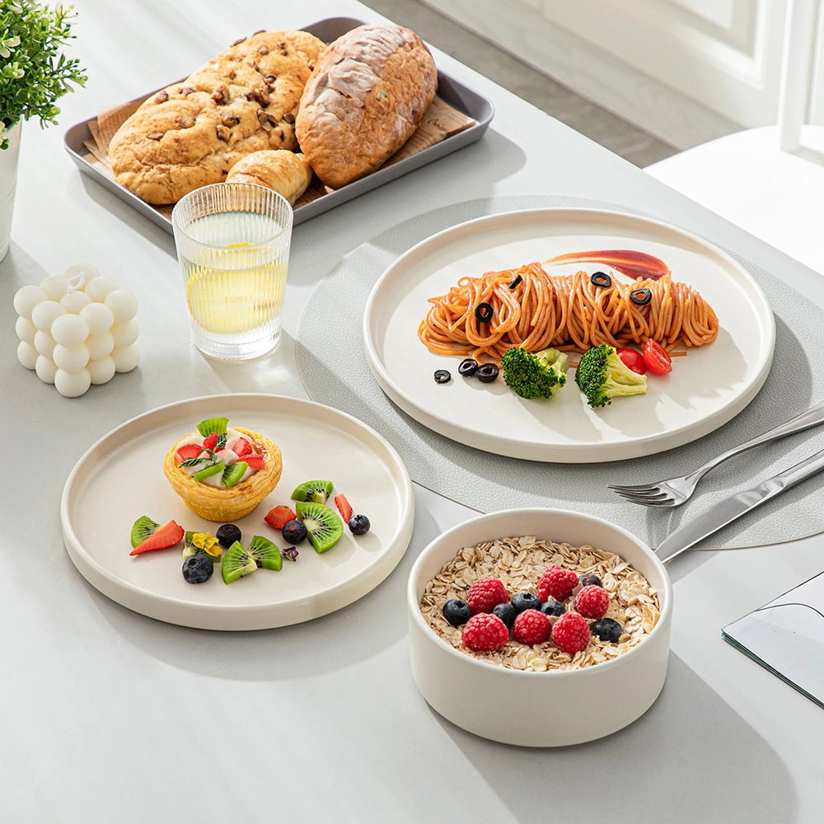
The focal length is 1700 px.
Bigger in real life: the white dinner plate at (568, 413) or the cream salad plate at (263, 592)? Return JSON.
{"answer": "white dinner plate"}
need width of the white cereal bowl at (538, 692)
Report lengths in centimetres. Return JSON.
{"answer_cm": 13.5}
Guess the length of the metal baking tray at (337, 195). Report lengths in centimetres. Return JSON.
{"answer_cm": 32.3}
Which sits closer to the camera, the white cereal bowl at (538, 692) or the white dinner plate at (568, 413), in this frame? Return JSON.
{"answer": "white cereal bowl"}
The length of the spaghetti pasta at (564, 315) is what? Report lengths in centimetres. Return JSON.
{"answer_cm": 19.3}
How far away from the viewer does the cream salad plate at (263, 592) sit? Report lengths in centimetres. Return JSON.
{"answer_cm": 96.9}
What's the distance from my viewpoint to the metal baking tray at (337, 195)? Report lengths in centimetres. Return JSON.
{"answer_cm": 127.5}
